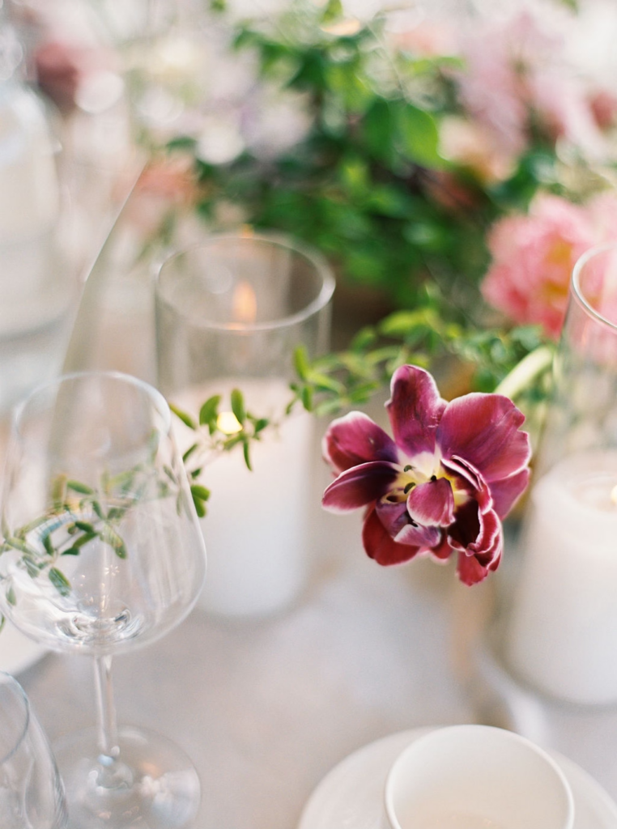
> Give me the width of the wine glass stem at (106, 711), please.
0.008 m
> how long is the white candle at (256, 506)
0.121 m
